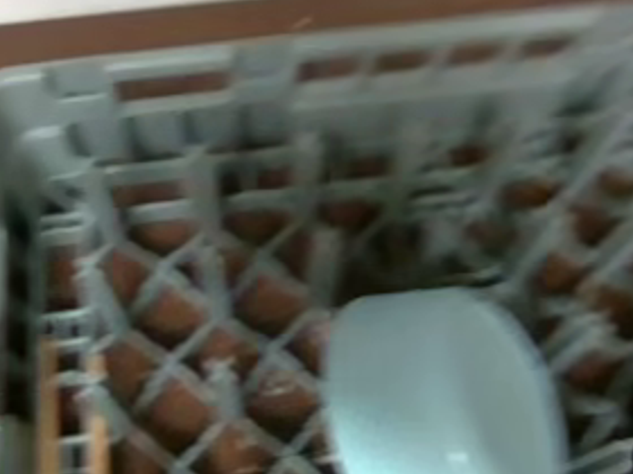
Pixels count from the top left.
Q: Which one is farther, camera-wise: the point at (x=231, y=267) or the point at (x=512, y=466)?
A: point at (x=231, y=267)
Q: The point at (x=55, y=111) — depth, in centimetres?
A: 37.2
Q: Estimate the distance from the camera to the point at (x=87, y=224). In centimetres, please.
A: 40.6
Q: Taking 20cm as the threshold, is the point at (x=166, y=109) beyond it from the camera?
A: yes
Q: The point at (x=588, y=265) — depth, in centimetres?
A: 41.9
